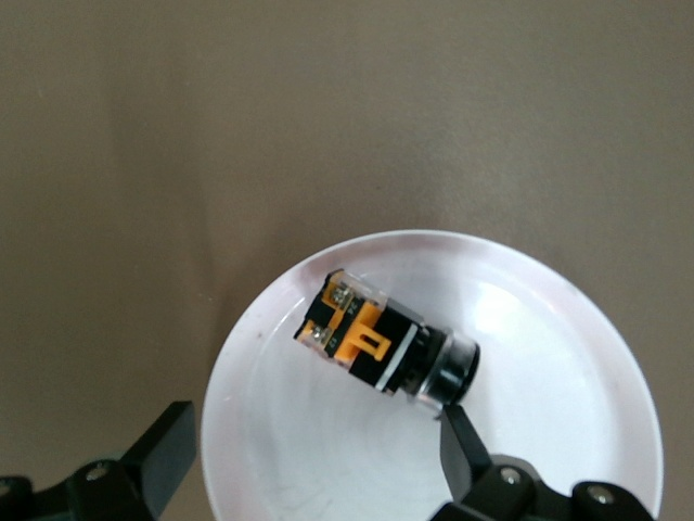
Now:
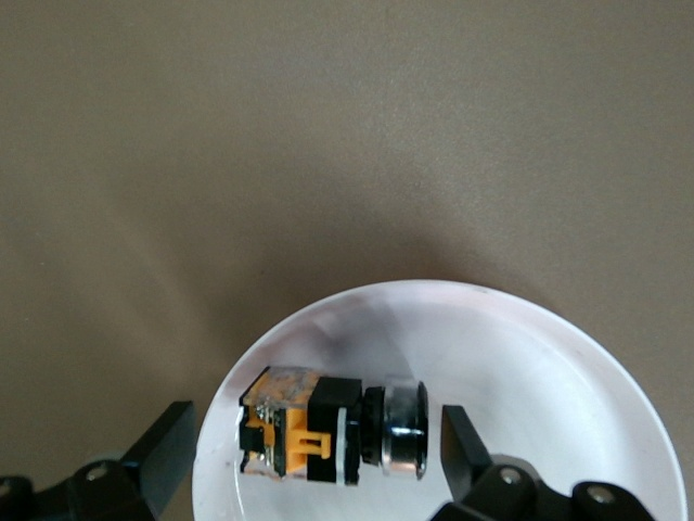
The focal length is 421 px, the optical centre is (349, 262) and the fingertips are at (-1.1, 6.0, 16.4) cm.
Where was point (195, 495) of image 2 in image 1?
[224, 344]
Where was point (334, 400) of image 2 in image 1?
[408, 315]
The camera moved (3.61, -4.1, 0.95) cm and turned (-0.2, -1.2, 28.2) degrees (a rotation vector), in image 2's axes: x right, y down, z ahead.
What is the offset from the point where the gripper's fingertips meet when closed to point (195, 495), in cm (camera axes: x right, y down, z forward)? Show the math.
Match in image 1: (224, 344)
Lens distortion: small
Without the rotation = (224, 344) rotated by (0.2, 1.2, -28.2) degrees = (286, 389)
Parallax in y = 389 - 495 = -106 px
Pixels from centre = 389 - 262 = 127 px
Depth = (focal length * move down - pixels from centre * move ahead) / parallax = (421 * (-4.1) - 127 * 0.95) / (-106) = (-1726.1 - 120.65) / (-106) = -1846.75 / (-106) = 17.4 cm
Right of the camera ~ -6.5 cm
Down from the camera ~ 9.7 cm
Offset = (right, down, depth) - fingertips = (-6.5, 9.7, 17.4) - (-1.1, 6.0, 16.4) = (-5.4, 3.7, 1.0) cm
If I closed now, would that point be between the fingertips? no
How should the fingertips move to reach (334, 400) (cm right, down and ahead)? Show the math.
Match in image 1: (408, 315)
Lens distortion: small
Without the rotation = (408, 315) rotated by (0.2, 1.2, -28.2) degrees = (434, 277)
Parallax in y = 277 - 400 = -123 px
Pixels from centre = 277 - 262 = 15 px
Depth = (focal length * move down - pixels from centre * move ahead) / parallax = (421 * (-4.1) - 15 * 0.95) / (-123) = (-1726.1 - 14.25) / (-123) = -1740.35 / (-123) = 14.1 cm
Right of the camera = (x - centre x) * depth / focal length = (334 - 349) * 14.1 / 421 = -0.5 cm
Down from the camera = (y - centre y) * depth / focal length = (400 - 262) * 14.1 / 421 = 4.6 cm
Offset = (right, down, depth) - fingertips = (-0.5, 4.6, 14.1) - (-1.1, 6.0, 16.4) = (0.6, -1.4, -2.3) cm
If I closed now, would that point be between the fingertips? maybe
